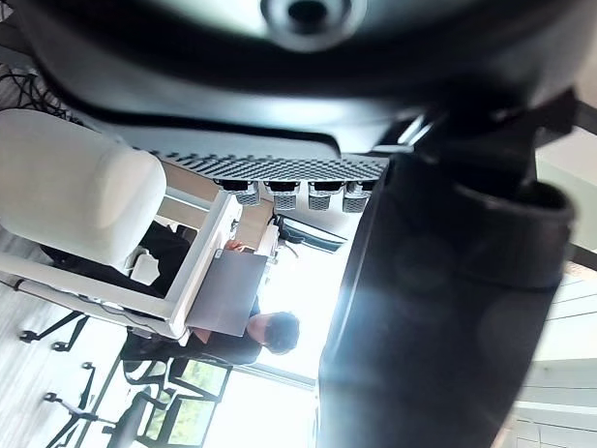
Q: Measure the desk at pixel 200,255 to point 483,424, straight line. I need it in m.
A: 0.838 m
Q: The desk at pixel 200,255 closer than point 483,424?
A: No
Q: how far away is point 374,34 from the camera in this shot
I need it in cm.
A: 3.9 cm
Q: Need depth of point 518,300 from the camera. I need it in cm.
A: 4.6 cm
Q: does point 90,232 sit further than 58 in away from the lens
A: No
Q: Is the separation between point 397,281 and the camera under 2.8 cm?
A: No
